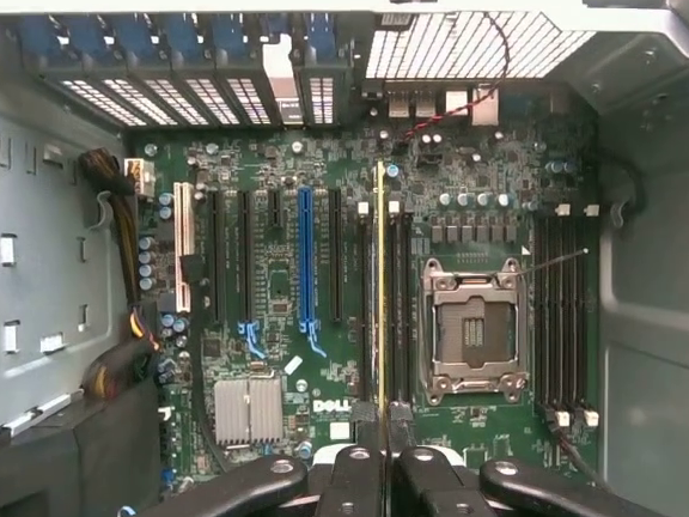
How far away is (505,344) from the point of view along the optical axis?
33.0 cm

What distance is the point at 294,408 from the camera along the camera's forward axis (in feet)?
1.080

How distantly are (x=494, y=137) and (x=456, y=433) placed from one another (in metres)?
0.211

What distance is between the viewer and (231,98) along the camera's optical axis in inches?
10.22

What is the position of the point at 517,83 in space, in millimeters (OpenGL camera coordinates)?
(110, 112, -298)

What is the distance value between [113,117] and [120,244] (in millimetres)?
81

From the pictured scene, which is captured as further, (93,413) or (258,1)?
(93,413)

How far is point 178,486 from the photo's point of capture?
0.327 metres

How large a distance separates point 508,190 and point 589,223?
6.2cm

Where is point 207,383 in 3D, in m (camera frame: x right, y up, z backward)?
(-0.095, -0.087, -0.327)

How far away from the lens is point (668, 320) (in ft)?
0.883

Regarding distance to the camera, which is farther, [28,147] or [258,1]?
[28,147]

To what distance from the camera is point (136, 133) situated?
322 millimetres

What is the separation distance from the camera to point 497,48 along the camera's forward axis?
248 mm

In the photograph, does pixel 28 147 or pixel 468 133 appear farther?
pixel 468 133

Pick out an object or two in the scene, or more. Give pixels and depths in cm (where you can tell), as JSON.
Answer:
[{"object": "empty CPU socket", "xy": [474, 332], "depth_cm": 32.9}, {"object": "heatsink", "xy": [249, 409], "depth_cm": 32.0}, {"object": "ram", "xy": [380, 291]}]

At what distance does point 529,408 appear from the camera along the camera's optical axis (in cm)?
33.3

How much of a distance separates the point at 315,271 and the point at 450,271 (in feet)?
0.310
